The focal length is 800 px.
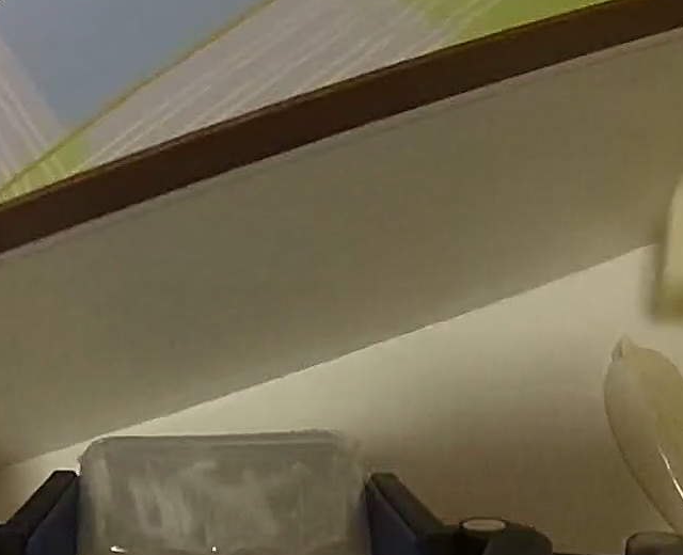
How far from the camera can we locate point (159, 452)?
0.135 metres

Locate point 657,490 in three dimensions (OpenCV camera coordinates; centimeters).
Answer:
(9.4, 6.0, 21.3)

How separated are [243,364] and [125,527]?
0.106m

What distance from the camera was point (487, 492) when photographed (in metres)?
0.222

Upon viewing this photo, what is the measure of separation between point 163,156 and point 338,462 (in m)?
0.067

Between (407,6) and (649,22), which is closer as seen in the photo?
(649,22)

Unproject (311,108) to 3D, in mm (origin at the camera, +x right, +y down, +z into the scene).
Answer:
(-5, -33, 152)

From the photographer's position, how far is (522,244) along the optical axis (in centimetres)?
22.1

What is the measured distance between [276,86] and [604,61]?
6.61 inches

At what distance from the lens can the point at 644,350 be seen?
227 millimetres

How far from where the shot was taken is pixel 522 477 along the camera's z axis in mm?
223

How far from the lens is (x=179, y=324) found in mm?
198

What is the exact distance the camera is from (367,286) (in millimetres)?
212

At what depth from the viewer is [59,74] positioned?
0.326 m

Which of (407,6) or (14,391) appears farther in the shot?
(407,6)

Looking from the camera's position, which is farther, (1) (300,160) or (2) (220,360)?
(2) (220,360)

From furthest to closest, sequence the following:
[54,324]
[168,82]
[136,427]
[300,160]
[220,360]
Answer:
[168,82], [136,427], [220,360], [54,324], [300,160]

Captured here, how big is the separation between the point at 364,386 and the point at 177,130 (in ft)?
0.424

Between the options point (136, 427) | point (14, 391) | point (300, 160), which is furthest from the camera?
point (136, 427)

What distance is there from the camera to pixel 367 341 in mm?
242

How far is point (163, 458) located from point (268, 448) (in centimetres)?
1.8

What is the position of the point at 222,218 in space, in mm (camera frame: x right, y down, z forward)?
(-25, -13, 165)

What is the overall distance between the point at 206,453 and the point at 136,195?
53mm
